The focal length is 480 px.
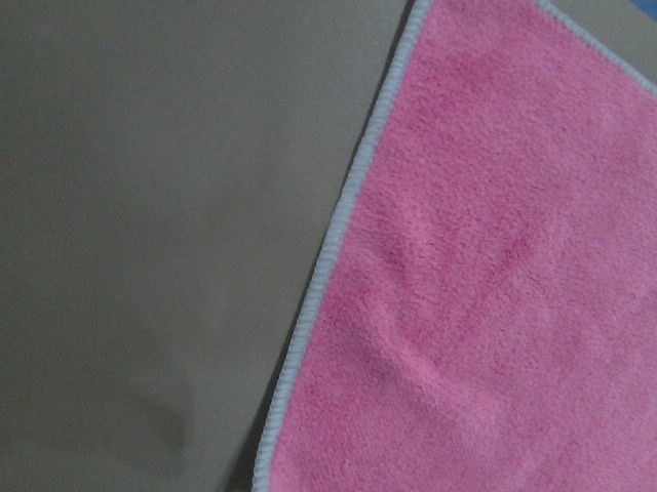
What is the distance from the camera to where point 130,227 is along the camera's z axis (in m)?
0.157

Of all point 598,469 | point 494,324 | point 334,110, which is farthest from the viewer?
point 598,469

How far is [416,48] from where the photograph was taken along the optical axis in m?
0.186

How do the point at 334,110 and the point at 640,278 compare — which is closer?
the point at 334,110

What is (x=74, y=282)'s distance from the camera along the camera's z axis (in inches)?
5.99

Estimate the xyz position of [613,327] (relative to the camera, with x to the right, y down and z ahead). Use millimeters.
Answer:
(137, 38, 228)

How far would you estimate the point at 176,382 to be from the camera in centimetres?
16.5

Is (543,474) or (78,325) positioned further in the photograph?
(543,474)

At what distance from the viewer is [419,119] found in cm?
18.8

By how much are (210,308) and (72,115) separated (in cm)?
7.6

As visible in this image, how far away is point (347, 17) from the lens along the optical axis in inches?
6.99

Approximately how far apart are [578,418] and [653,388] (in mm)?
50

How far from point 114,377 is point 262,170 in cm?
8.6

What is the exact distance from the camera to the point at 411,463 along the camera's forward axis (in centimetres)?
19.4

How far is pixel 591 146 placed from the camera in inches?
8.66

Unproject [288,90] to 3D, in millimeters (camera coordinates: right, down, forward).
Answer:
(-14, -57, 172)

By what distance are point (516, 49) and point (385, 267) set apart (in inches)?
4.33

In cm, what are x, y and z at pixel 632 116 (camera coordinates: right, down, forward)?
(14.6, -6.3, 22.8)

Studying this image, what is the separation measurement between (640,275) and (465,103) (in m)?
0.127

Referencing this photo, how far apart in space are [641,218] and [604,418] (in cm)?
9.9

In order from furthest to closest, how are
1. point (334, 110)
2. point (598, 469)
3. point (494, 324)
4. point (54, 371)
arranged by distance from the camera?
point (598, 469), point (494, 324), point (334, 110), point (54, 371)

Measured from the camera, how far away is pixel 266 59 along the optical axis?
0.552 ft

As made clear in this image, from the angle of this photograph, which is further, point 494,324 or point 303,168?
point 494,324
